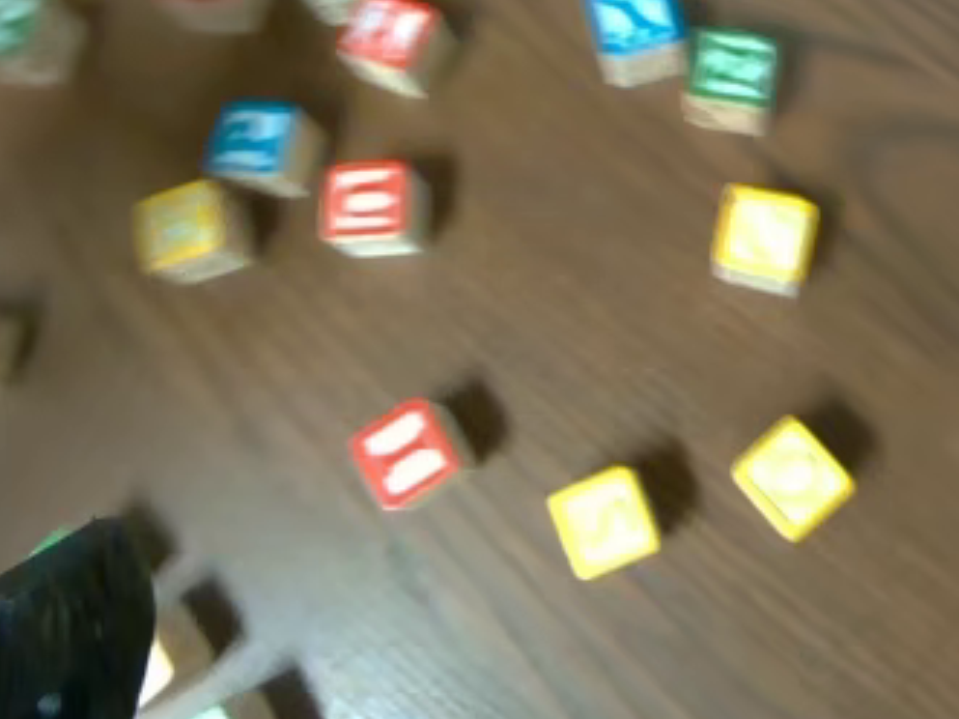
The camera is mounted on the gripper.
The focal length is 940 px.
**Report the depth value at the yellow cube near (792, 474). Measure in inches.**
Somewhere near 12.5 in.

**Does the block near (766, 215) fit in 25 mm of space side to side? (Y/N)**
N

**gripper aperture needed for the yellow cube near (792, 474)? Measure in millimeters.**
roughly 33 mm

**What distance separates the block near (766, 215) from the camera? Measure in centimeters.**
34.2 cm from the camera.

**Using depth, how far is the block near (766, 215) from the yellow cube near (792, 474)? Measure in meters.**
Roughly 0.091 m.

